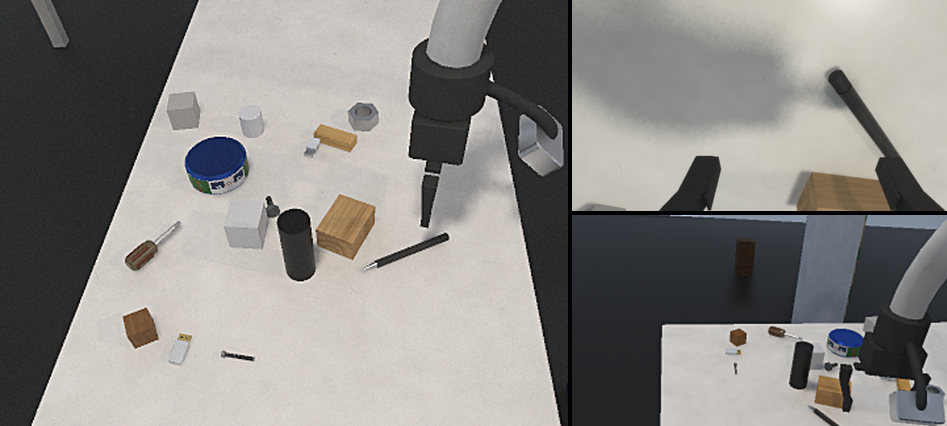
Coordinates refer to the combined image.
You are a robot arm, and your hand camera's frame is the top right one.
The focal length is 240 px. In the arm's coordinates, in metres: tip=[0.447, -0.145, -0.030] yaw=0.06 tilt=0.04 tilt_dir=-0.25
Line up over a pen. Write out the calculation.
Pen: pixel (861, 113)
Going straight down, the gripper lands at: (792, 108)
Gap right in the image ≈ 0.042 m
Gap up in the image ≈ 0.003 m
Image right, in the arm's axes = (cos(yaw), sin(yaw)) = (cos(0.06), sin(0.06)) = (0.998, 0.060)
Image up, in the arm's axes = (-sin(yaw), cos(yaw)) = (-0.060, 0.998)
Move = gap right * image right + gap up * image up = 0.042 * (0.998, 0.060) + 0.003 * (-0.060, 0.998) = (0.042, 0.006) m
Target = tip + move = (0.447, -0.145) + (0.042, 0.006) = (0.489, -0.139) m
Length of the move = sqrt(0.042^2 + 0.006^2) = 0.042 m
Lined up before moving (within 0.02 m)? 0.042 >= 0.02, so no
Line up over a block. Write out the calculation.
Block: pixel (842, 209)
Going straight down, the gripper lands at: (792, 108)
Gap right in the image ≈ 0.036 m
Gap up in the image ≈ -0.065 m
Image right, in the arm's axes = (cos(yaw), sin(yaw)) = (cos(0.06), sin(0.06)) = (0.998, 0.060)
Image up, in the arm's axes = (-sin(yaw), cos(yaw)) = (-0.060, 0.998)
Move = gap right * image right + gap up * image up = 0.036 * (0.998, 0.060) + (-0.065) * (-0.060, 0.998) = (0.040, -0.063) m
Target = tip + move = (0.447, -0.145) + (0.040, -0.063) = (0.487, -0.208) m
Length of the move = sqrt(0.040^2 + (-0.063)^2) = 0.075 m
Lined up before moving (within 0.02 m)? 0.075 >= 0.02, so no
